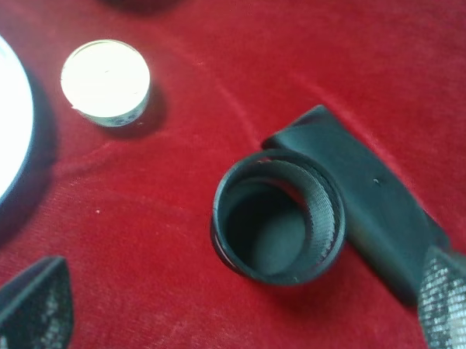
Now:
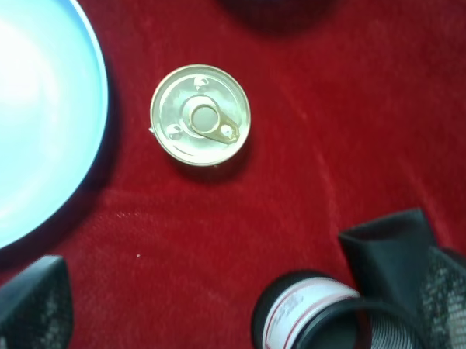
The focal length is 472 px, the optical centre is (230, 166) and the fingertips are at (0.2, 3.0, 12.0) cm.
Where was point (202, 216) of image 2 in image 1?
[141, 165]
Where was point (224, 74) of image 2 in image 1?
[118, 43]
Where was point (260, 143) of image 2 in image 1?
[171, 95]
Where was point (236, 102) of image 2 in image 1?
[133, 61]
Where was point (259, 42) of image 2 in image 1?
[146, 21]
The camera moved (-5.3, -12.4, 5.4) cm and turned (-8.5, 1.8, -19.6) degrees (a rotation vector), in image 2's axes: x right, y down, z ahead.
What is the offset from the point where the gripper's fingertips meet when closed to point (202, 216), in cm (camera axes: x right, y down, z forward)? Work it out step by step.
Same point in image 1: (141, 165)
Lens distortion: small
Corrected for the turn = (141, 165) rotated by (8.5, -1.8, 19.6) degrees = (142, 62)
Parallax in y = 62 - 216 = -154 px
Pixels from centre = 62 - 166 = -104 px
Depth = (focal length · move down - pixels from centre · move ahead) / parallax = (472 · (-12.4) - (-104) · 5.4) / (-154) = (-5852.8 - (-561.6)) / (-154) = -5291.2 / (-154) = 34.4 cm
Right of the camera = (x - centre x) · depth / focal length = (202 - 230) · 34.4 / 472 = -2.0 cm
Down from the camera = (y - centre y) · depth / focal length = (216 - 166) · 34.4 / 472 = 3.6 cm
From the fingertips = (right, down, depth) - fingertips = (-2.0, 3.6, 34.4) - (0.2, 3.0, 12.0) = (-2.2, 0.6, 22.4) cm
Would the fingertips close on that exact spot? no
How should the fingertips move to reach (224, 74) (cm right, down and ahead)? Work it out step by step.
Same point in image 1: (118, 43)
Lens distortion: small
Corrected for the turn = (118, 43) rotated by (8.5, -1.8, 19.6) degrees = (159, -71)
Parallax in y = -71 - 74 = -145 px
Pixels from centre = -71 - 166 = -237 px
Depth = (focal length · move down - pixels from centre · move ahead) / parallax = (472 · (-12.4) - (-237) · 5.4) / (-145) = (-5852.8 - (-1279.8)) / (-145) = -4573 / (-145) = 31.5 cm
Right of the camera = (x - centre x) · depth / focal length = (224 - 230) · 31.5 / 472 = -0.4 cm
Down from the camera = (y - centre y) · depth / focal length = (74 - 166) · 31.5 / 472 = -6.1 cm
From the fingertips = (right, down, depth) - fingertips = (-0.4, -6.1, 31.5) - (0.2, 3.0, 12.0) = (-0.6, -9.1, 19.5) cm
Would the fingertips close on that exact spot? no
